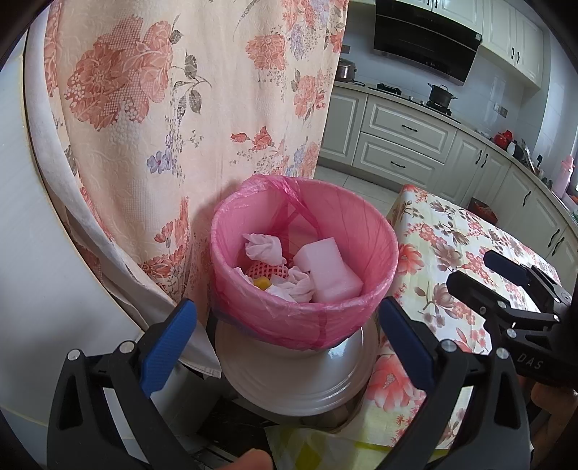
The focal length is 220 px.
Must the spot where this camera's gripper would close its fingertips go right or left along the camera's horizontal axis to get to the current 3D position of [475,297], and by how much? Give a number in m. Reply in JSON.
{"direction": "right", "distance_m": 0.123}

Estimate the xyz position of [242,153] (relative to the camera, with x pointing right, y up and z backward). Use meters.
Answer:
(-0.072, 0.137, -0.337)

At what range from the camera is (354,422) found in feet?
0.599

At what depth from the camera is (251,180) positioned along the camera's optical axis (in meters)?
0.328

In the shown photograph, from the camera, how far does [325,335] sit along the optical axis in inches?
8.91

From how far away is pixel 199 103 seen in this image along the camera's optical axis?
213 millimetres

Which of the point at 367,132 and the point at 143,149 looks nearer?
the point at 143,149

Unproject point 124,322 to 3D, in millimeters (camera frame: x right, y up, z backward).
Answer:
(-178, -92, -183)

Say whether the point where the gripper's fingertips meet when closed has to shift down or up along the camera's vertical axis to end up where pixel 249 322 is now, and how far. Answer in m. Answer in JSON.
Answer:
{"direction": "down", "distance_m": 0.054}

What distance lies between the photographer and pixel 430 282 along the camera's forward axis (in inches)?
12.34

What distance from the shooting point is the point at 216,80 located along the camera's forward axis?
214 millimetres

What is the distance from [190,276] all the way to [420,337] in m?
0.255

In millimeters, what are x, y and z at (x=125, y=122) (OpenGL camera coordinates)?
(-123, 88, -119)

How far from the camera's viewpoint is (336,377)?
12.73 inches

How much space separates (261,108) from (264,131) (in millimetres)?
44

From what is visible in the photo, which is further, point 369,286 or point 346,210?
point 346,210

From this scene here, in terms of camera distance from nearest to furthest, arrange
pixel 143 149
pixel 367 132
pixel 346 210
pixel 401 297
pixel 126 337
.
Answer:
pixel 143 149
pixel 126 337
pixel 401 297
pixel 346 210
pixel 367 132

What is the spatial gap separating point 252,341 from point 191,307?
0.972 ft

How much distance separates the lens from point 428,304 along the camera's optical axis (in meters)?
0.282

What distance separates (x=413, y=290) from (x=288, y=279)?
199 mm

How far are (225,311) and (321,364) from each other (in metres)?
0.211

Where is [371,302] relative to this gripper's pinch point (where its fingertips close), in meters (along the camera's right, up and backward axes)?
(0.082, -0.028, -0.072)

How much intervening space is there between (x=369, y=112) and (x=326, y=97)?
1.153 m

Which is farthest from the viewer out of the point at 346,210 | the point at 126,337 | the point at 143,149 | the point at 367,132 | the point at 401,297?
the point at 367,132

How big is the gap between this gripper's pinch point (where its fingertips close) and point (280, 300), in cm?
6.3

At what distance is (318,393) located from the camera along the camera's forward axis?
0.305m

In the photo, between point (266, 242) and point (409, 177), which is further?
point (409, 177)
